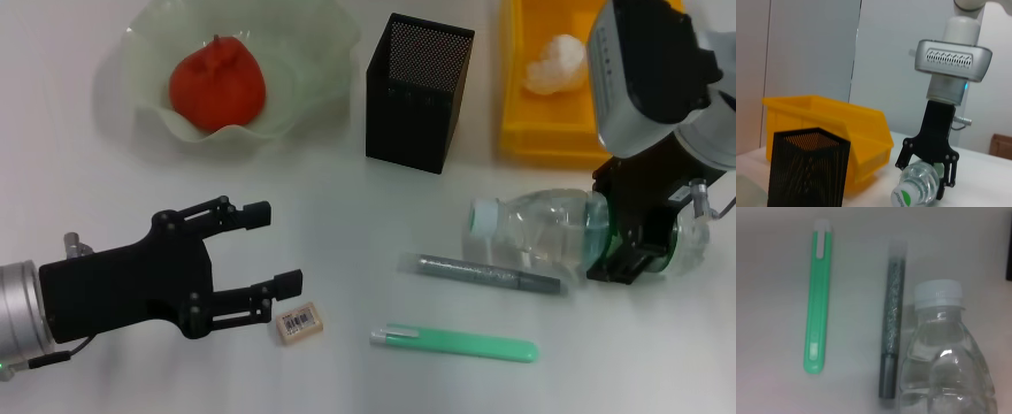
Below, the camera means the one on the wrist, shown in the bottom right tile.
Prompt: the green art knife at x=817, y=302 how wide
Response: I'd say 1.7cm.

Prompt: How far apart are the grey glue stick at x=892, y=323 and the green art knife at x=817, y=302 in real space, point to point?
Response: That's roughly 6.4cm.

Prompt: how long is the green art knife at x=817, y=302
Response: I'd guess 13.3cm.

